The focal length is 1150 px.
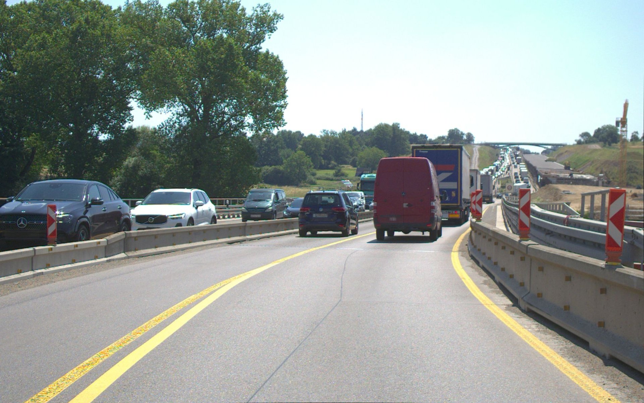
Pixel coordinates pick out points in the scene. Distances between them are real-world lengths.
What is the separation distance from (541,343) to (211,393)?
4.24m

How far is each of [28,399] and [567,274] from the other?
6.68 meters

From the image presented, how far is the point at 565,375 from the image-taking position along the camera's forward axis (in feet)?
31.0

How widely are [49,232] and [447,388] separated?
15.9m

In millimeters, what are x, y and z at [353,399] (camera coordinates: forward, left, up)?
(8232, -240, -1435)

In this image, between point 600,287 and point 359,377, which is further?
point 600,287

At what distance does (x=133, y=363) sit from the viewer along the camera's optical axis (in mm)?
9772

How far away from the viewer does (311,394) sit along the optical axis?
8.43 meters

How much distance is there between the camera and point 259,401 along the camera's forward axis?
27.1 ft

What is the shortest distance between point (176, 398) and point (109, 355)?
2179 mm

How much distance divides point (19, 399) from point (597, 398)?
4.17 m

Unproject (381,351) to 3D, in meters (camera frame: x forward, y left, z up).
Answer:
(10.56, -0.56, -1.40)

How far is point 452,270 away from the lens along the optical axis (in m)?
21.7

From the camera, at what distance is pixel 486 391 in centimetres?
874

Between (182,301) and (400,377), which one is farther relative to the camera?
(182,301)

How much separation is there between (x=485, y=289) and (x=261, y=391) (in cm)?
953

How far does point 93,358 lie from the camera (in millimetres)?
10150

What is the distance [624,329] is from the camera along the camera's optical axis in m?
10.1

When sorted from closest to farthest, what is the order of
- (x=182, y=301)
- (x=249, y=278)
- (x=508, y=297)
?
(x=182, y=301) < (x=508, y=297) < (x=249, y=278)

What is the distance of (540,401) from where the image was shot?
820cm

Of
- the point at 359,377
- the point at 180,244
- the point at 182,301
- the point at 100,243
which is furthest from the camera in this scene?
the point at 180,244

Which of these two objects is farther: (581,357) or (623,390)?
(581,357)

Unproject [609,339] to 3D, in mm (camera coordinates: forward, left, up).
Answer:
(10480, -2647, -1281)
